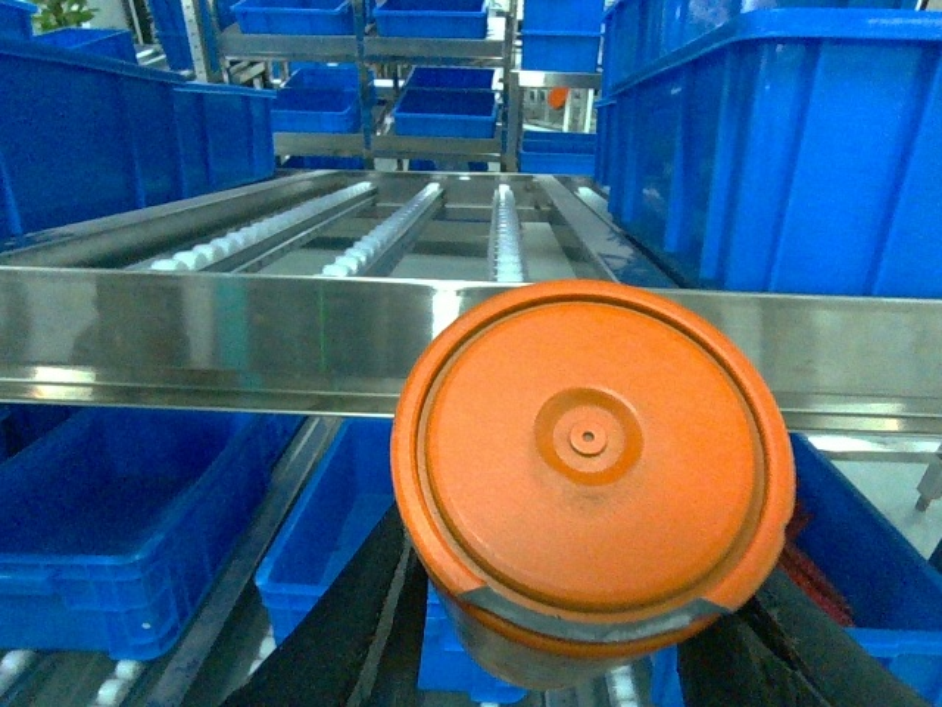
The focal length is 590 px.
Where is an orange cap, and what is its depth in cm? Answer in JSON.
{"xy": [593, 472], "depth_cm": 6.5}
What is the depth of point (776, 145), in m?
0.35
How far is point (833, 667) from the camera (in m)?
0.06
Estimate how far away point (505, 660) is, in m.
0.07
